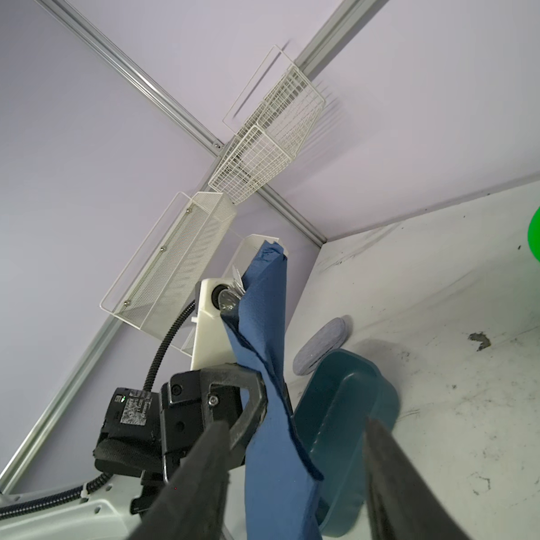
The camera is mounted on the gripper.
Operator: What's the depth of the loosely rolled paper napkin at (271, 327) in this frame? Reply in plain English.
Robot: Looks like 7 in.
Operator: How far apart sideways are the gripper tips and the utensils at (230, 295), and in what direction? Reply in plain English.
Robot: Close to 2 in to the left.
Operator: Horizontally speaking, is the loosely rolled paper napkin at (271, 327) right of the tool tip?
Robot: No
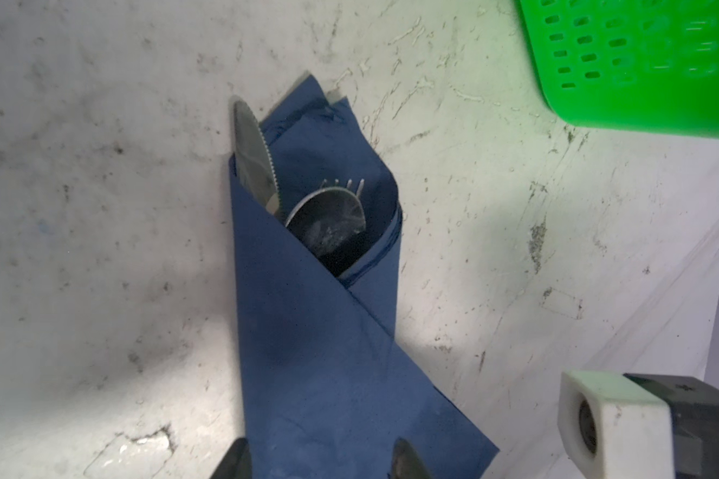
Operator: What's the depth of the fork tines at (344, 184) in this frame? Reply in plain English.
Robot: Looks like 5 in.
Operator: How far apart sideways are the gripper tips and the green basket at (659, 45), and in what direction? Reply in plain English.
Robot: Close to 5 in to the right.
Operator: Horizontally speaking, is the knife right of the tool tip?
Robot: No
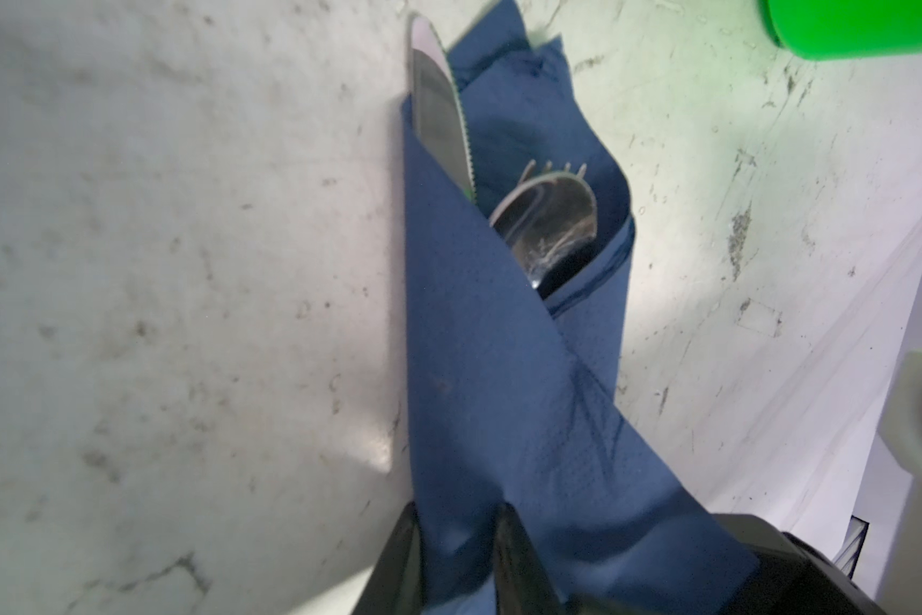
Operator: What's the depth of the knife in this frame? Reply in plain English.
Robot: Looks like 3 in.
